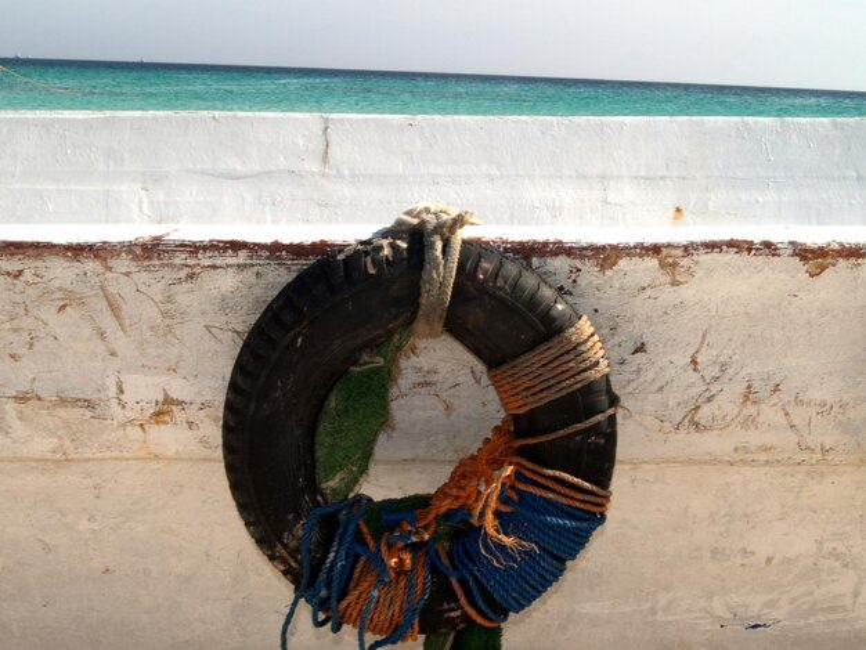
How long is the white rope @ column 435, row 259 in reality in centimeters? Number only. 20
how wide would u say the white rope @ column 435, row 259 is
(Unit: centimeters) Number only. 11
